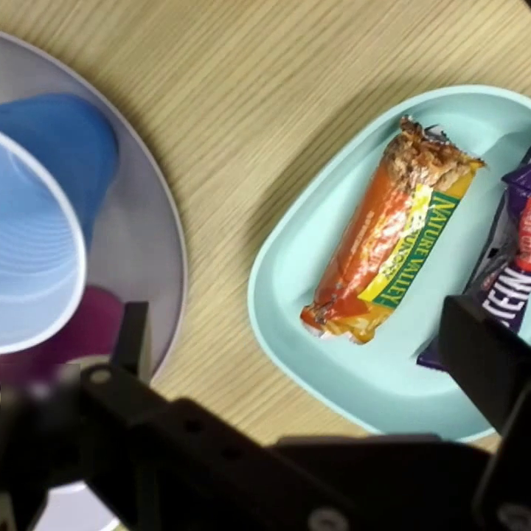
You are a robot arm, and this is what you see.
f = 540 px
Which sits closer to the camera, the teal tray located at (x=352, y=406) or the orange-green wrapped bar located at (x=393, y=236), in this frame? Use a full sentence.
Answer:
Of the teal tray located at (x=352, y=406) and the orange-green wrapped bar located at (x=393, y=236), the lower depth value goes to the orange-green wrapped bar.
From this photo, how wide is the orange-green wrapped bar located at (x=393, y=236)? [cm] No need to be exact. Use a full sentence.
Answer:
The orange-green wrapped bar located at (x=393, y=236) is roughly 4cm across.
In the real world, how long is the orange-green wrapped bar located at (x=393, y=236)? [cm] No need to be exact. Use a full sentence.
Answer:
At its longest, the orange-green wrapped bar located at (x=393, y=236) measures roughly 12cm.
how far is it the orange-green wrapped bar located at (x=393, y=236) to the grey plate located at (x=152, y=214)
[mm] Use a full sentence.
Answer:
The direct distance between the orange-green wrapped bar located at (x=393, y=236) and the grey plate located at (x=152, y=214) works out to 129mm.
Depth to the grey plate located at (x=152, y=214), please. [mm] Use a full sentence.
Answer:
In this image, the depth of the grey plate located at (x=152, y=214) is roughly 304mm.
